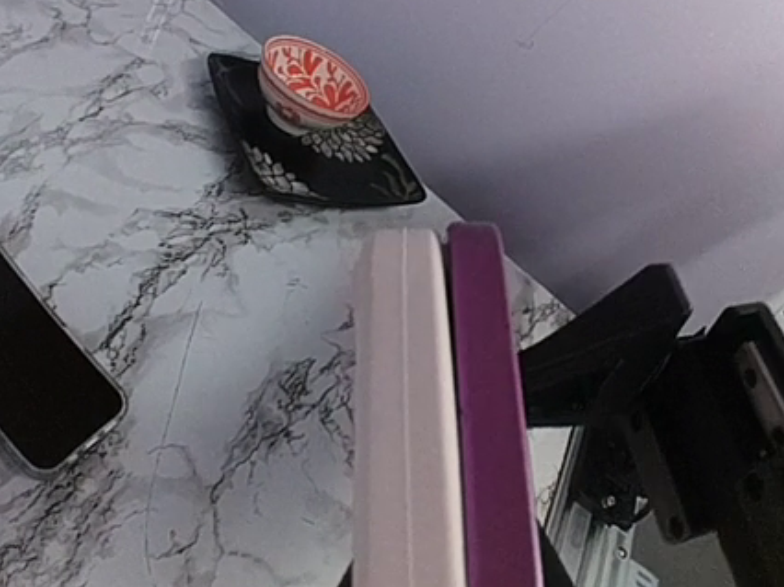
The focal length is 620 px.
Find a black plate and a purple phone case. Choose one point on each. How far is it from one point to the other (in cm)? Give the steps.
Black plate: at (356, 162), depth ≈ 60.8 cm
Purple phone case: at (494, 438), depth ≈ 6.2 cm
Offset in the image plane ≈ 12.0 cm
Depth offset = 60.8 - 6.2 = 54.6 cm
Distance = sqrt(offset in the image plane^2 + depth offset^2) = sqrt(12.0^2 + 54.6^2) = 55.9 cm
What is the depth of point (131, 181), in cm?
42.4
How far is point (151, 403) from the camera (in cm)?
31.7
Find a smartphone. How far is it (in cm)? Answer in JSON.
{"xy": [6, 345], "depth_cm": 27.0}
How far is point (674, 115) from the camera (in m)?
0.645
